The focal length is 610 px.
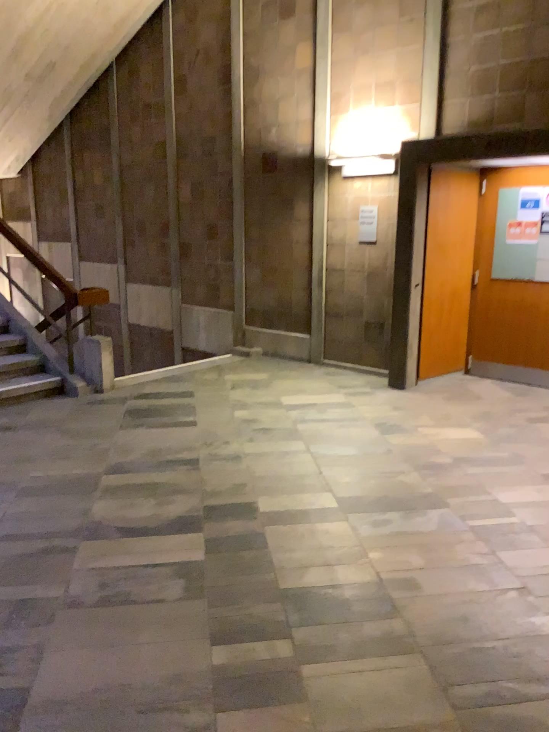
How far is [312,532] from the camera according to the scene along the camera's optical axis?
3.08 meters

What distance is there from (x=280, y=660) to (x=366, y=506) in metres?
1.32

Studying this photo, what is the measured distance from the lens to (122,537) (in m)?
3.02

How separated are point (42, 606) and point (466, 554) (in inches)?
74.1

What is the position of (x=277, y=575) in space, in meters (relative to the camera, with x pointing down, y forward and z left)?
(0.96, 2.69, -0.02)

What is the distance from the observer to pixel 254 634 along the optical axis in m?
2.30

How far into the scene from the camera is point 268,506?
338 cm

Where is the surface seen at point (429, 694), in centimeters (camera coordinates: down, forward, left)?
(111, 200, -51)

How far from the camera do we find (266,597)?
2.53 meters

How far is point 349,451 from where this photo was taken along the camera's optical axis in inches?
164

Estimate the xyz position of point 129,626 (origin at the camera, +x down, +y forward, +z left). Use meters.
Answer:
(1.03, 2.34, 0.56)

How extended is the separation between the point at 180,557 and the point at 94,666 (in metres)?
0.75

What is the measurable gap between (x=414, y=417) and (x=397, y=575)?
2.29 metres

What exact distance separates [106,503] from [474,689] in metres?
2.12

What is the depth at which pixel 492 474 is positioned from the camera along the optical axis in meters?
3.79

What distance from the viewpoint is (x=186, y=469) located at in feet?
12.8

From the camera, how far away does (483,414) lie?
16.2 feet
